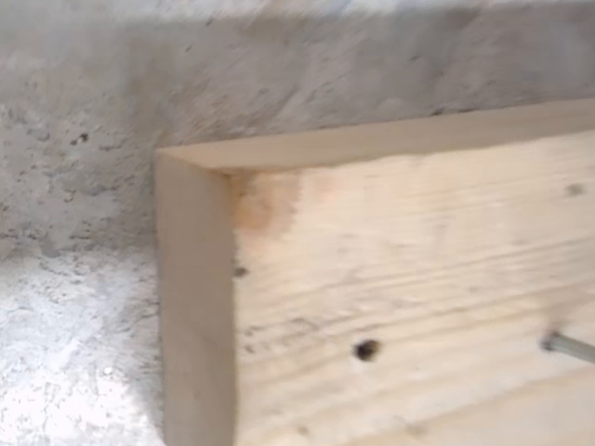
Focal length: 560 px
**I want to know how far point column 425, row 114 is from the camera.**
17.1 cm.

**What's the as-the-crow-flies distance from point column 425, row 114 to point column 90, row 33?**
9.5 cm.

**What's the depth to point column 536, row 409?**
15.8 cm.

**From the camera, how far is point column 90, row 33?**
11.4 cm.

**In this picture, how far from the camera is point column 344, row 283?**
11.7 cm.

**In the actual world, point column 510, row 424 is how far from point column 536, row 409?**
0.8 cm.

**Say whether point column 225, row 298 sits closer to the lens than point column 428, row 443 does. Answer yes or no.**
Yes.

